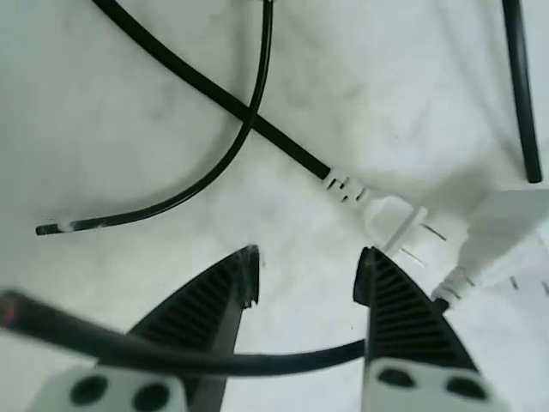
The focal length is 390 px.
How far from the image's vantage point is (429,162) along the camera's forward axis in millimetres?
151

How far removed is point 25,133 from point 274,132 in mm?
84

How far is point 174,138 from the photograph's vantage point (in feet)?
0.45

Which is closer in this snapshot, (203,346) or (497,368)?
(203,346)

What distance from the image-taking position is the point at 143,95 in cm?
13.2

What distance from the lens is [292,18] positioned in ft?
0.43

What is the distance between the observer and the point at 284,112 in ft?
0.46

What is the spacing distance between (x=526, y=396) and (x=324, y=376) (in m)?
0.11

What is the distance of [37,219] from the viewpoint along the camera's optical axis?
138 mm

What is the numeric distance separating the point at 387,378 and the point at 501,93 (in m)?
0.12

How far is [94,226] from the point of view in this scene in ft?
0.47

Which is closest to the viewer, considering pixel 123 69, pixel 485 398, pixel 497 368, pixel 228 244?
pixel 485 398

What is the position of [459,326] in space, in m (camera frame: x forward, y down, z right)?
(0.174, 0.054, 0.079)

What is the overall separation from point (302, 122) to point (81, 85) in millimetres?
75

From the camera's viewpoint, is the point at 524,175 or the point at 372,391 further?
the point at 524,175

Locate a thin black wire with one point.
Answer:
[258, 361]

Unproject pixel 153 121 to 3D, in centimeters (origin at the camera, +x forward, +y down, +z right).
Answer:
(13.4, -2.9, -4.5)

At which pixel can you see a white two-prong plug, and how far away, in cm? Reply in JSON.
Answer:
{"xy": [396, 219], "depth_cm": 15.5}

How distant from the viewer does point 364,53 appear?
137mm
